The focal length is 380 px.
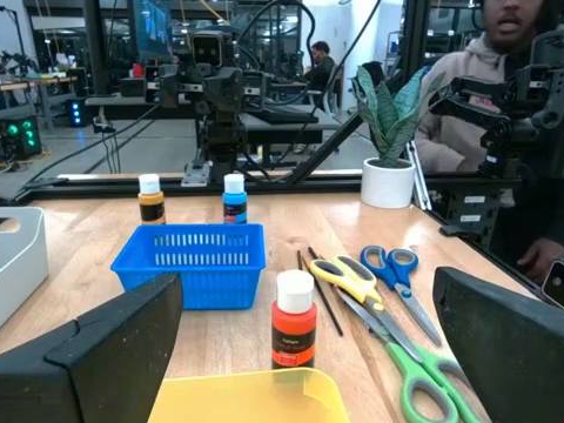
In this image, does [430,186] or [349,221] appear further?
[430,186]

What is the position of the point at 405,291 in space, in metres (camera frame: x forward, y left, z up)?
(0.437, -0.141, -0.092)

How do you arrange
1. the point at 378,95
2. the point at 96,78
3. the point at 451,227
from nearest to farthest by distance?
the point at 451,227
the point at 378,95
the point at 96,78

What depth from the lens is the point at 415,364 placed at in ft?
1.079

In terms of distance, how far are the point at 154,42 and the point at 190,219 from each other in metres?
0.905

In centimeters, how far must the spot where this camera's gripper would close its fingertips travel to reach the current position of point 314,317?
17.8

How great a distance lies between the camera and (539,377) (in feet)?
0.233

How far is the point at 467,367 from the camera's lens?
0.093 m

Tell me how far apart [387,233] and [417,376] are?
1.011ft

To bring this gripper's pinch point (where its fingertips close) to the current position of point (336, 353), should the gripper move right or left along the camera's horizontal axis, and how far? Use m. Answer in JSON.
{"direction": "right", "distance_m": 0.043}

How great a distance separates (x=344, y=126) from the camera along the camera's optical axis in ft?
2.466

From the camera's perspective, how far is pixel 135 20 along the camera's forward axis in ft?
3.657

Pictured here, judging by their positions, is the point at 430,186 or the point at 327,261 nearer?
the point at 327,261

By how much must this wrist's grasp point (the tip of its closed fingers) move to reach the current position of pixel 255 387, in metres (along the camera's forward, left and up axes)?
(0.117, 0.023, -0.086)

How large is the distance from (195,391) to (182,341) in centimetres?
14.9

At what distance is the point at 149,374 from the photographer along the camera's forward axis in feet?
0.276

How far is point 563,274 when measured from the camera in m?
0.405

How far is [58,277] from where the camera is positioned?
458 millimetres

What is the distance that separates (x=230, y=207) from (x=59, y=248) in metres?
0.254

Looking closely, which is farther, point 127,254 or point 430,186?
point 430,186

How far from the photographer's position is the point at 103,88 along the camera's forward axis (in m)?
1.181

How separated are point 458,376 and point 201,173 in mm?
622

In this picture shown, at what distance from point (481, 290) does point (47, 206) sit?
763 mm

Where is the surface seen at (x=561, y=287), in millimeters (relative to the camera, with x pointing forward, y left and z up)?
(405, -294, -80)

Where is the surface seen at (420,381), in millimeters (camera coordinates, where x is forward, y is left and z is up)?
(314, -114, -140)

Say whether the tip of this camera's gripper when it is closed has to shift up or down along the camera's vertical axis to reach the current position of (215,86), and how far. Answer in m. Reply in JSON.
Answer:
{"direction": "up", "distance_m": 0.188}

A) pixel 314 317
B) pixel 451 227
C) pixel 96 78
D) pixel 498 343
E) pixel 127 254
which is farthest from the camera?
pixel 96 78
